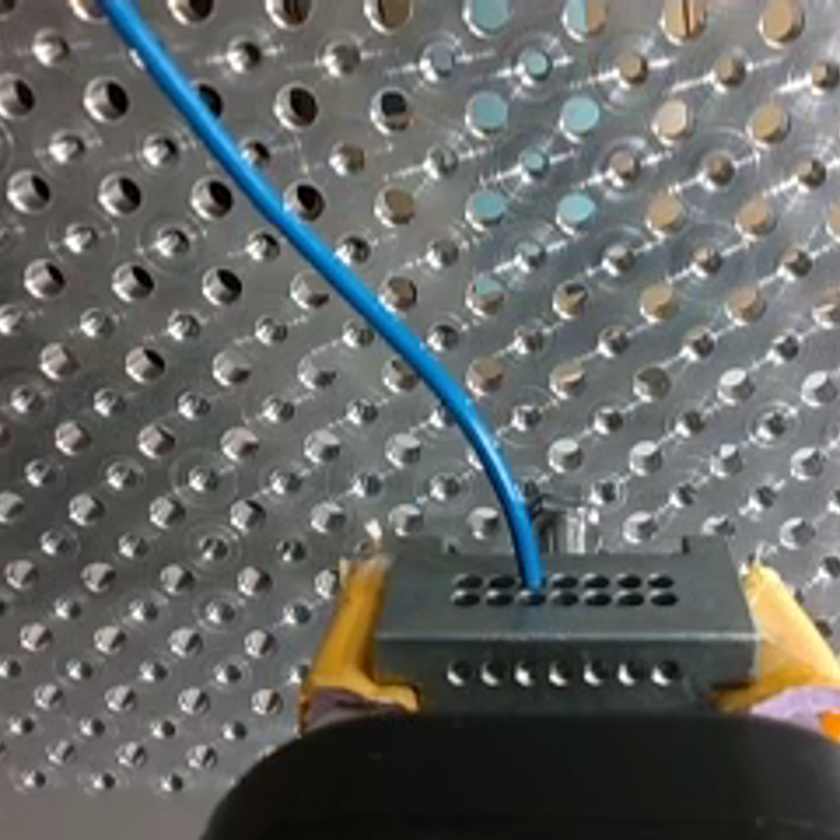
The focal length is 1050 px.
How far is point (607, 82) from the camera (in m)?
0.223
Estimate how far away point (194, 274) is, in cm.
24.2
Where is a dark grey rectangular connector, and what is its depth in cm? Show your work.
Position in the image: (631, 638)
Edge pixels: (379, 626), (754, 626)
Size in pixels = 754 − 379 = 375 px
Physical size ≈ 4.3 cm
Depth = focal length × physical size / size in pixels = 1050 × 4.3 / 375 = 12.0 cm
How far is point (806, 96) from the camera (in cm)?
22.4
